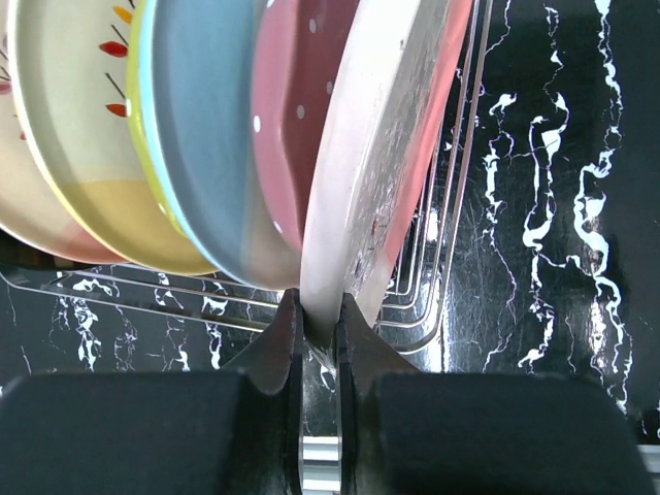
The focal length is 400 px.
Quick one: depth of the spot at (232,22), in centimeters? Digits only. 17.5
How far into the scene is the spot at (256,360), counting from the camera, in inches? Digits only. 3.3
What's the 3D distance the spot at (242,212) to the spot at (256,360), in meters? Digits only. 0.127
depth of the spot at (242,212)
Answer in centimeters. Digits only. 19.9
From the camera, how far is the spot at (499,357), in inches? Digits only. 13.4
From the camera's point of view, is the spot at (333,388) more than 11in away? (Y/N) Y
